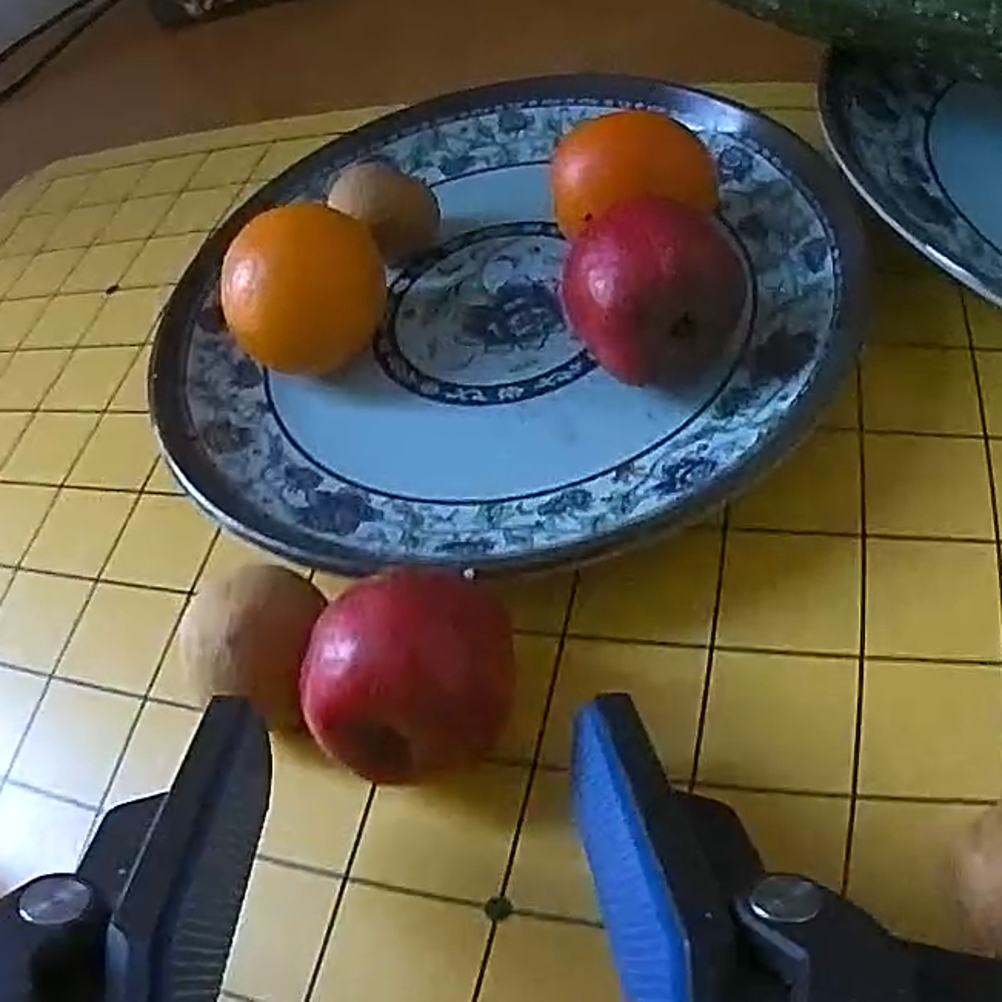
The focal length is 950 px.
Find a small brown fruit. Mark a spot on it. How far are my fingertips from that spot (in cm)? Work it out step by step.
Where the fingertips would meet: at (432, 739), depth ≈ 12.9 cm
Small brown fruit: at (385, 207), depth ≈ 20.0 cm
Forward = object depth - fingertip depth = 20.0 - 12.9 = 7.1 cm
Right of the fingertips ≈ -1.0 cm
Down from the fingertips ≈ -9.5 cm
Total distance = √(forward² + right² + down²) = √(7.1² + (-1.0)² + (-9.5)²) = 11.9 cm
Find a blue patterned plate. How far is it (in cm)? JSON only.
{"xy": [424, 445], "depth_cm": 17.7}
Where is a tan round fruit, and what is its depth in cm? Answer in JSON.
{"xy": [250, 637], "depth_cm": 13.6}
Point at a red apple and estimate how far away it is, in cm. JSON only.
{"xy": [408, 676], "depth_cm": 12.0}
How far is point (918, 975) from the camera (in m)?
0.069
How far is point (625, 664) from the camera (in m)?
0.142
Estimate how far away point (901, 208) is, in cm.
16.5
